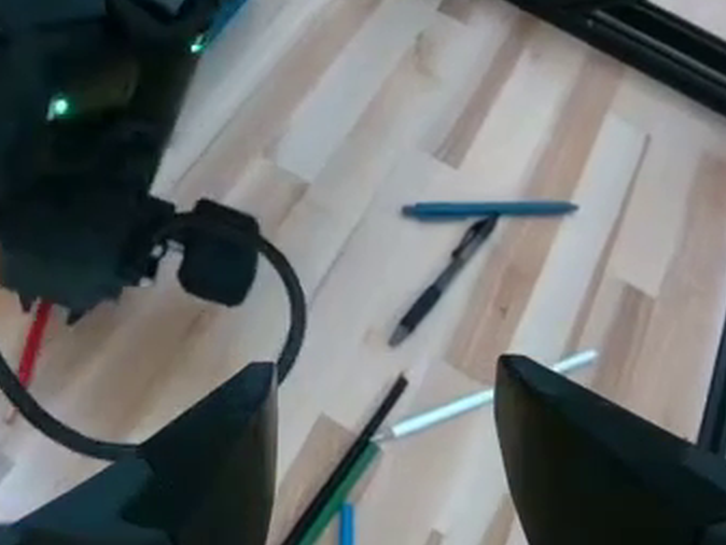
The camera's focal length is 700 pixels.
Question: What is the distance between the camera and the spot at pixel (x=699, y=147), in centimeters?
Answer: Close to 63.3 cm.

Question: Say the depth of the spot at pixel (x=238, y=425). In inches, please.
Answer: It's about 3.1 in away.

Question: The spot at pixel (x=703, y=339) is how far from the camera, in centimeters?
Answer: That's 53.2 cm.

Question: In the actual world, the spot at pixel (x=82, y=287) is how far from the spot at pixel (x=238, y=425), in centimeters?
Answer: Somewhere around 23.9 cm.

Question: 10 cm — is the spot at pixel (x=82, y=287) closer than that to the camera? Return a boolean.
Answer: False

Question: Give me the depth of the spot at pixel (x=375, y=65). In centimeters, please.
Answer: It's 58.2 cm away.

